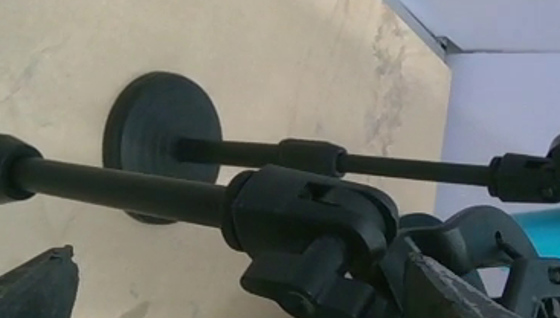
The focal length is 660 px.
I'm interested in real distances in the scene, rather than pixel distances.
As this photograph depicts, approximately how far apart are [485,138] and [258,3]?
19.74 inches

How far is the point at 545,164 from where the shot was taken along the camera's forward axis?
32.5cm

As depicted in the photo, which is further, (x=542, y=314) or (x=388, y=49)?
(x=388, y=49)

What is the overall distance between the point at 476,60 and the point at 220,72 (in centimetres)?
57.1

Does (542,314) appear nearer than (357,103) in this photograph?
Yes

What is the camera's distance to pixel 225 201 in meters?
0.17

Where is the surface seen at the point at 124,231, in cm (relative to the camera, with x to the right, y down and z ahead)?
(-10.9, 5.0, 45.7)

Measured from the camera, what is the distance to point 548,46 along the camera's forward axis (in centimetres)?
90.0

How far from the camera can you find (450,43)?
97.4 centimetres

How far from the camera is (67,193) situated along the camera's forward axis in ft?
0.66

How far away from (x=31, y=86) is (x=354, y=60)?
0.41 metres

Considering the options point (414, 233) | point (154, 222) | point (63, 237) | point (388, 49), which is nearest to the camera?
point (414, 233)

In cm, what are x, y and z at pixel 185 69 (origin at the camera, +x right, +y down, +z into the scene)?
(-7.2, -6.8, 49.7)

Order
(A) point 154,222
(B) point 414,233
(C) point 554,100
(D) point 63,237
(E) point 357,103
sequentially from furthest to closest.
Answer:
1. (C) point 554,100
2. (E) point 357,103
3. (A) point 154,222
4. (D) point 63,237
5. (B) point 414,233

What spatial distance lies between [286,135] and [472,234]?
0.45m

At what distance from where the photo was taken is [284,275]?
0.15 meters

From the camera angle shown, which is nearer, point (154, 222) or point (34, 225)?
point (34, 225)

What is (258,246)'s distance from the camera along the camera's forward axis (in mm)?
164

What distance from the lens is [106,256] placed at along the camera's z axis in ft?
1.46

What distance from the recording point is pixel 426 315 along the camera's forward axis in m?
0.12

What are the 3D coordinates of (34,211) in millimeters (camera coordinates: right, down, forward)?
(-149, 32, 395)

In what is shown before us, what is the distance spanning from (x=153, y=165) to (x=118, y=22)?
3.93 inches

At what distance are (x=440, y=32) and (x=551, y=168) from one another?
63.5 centimetres
